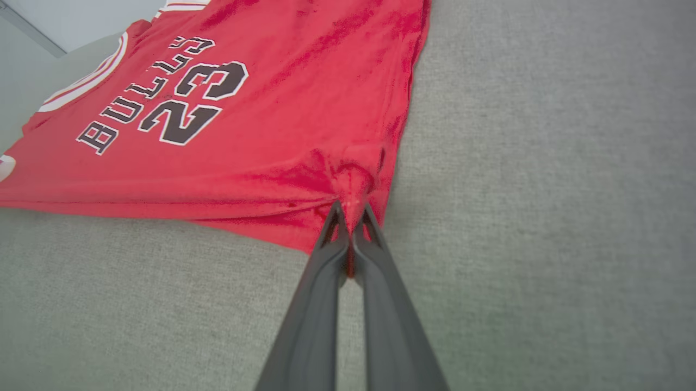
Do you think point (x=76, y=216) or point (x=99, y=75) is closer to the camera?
point (x=76, y=216)
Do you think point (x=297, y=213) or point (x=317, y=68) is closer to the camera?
point (x=297, y=213)
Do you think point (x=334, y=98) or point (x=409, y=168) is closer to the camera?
point (x=409, y=168)
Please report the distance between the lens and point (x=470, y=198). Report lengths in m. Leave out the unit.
0.137
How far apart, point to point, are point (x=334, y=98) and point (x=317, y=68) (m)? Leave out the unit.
0.037
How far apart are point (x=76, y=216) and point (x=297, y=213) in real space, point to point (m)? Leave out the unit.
0.203
